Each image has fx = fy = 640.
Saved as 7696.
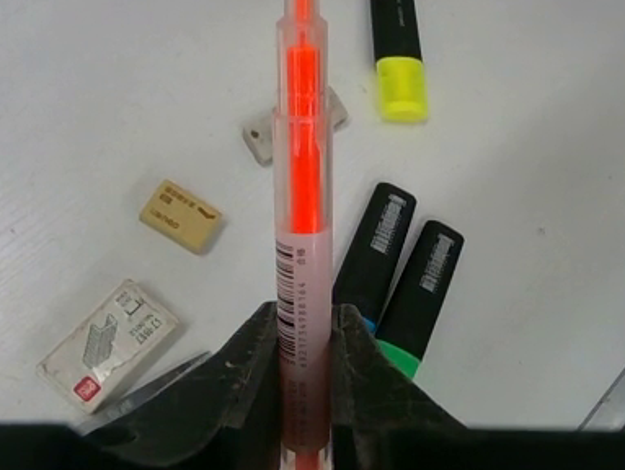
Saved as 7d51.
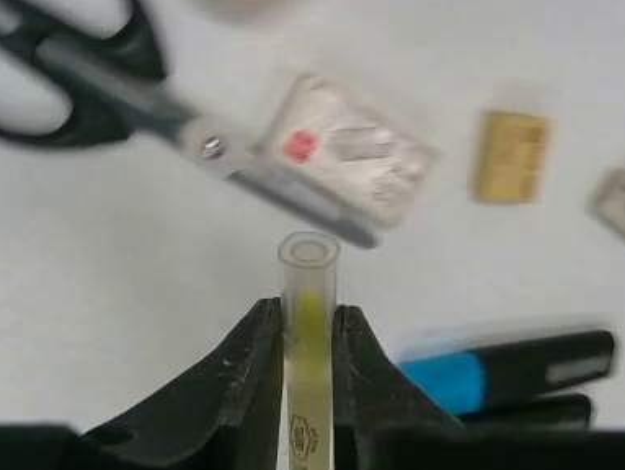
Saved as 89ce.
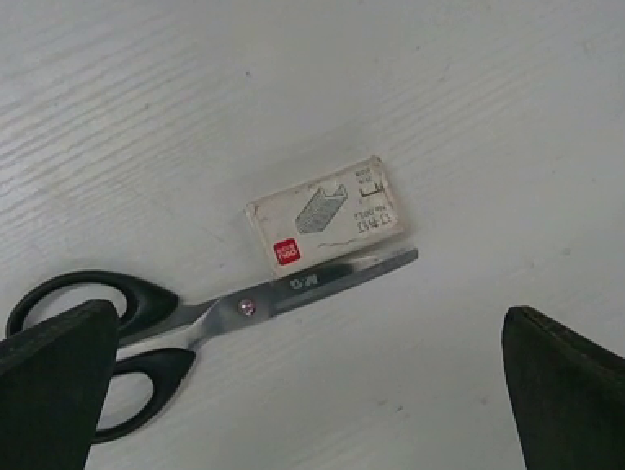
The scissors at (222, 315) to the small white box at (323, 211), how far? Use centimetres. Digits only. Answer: 5.6
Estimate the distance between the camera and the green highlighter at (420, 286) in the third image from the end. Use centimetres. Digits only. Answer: 32.5
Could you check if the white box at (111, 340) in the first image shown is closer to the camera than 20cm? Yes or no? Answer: no
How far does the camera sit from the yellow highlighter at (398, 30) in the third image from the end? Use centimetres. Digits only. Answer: 35.2
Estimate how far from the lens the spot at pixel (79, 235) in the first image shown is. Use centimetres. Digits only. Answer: 29.8
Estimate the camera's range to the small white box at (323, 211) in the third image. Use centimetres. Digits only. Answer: 23.9
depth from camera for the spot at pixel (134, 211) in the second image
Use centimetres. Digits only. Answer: 21.2
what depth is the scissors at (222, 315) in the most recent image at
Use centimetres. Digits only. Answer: 24.6
